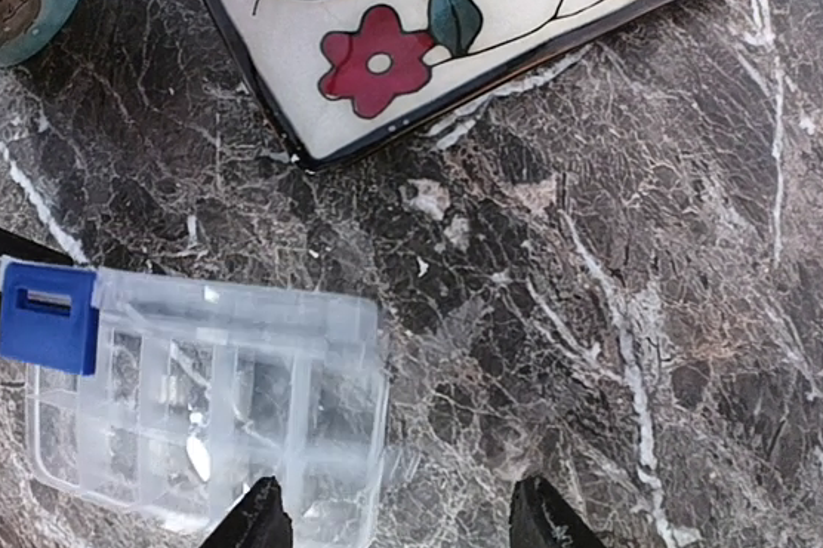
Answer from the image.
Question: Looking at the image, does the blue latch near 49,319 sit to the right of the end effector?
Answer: no

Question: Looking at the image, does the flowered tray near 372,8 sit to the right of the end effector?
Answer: no

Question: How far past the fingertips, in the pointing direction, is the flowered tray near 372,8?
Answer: It's 11.9 centimetres.

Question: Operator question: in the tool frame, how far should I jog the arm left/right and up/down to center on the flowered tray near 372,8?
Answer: Move the gripper 1.0 centimetres to the left and 9.1 centimetres up.

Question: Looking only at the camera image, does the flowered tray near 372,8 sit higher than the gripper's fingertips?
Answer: Yes.

